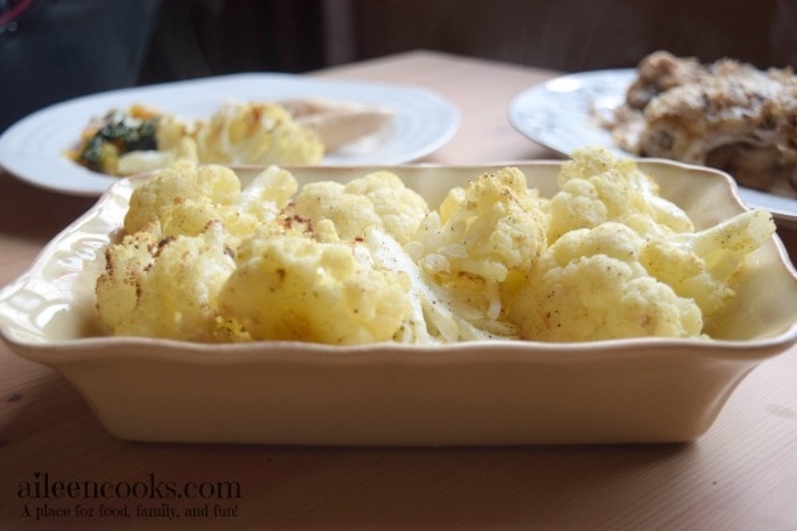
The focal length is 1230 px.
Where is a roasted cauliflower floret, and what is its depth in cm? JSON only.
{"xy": [314, 291], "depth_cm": 39.9}
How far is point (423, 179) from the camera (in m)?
0.536
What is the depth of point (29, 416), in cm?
45.5
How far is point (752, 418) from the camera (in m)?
0.450
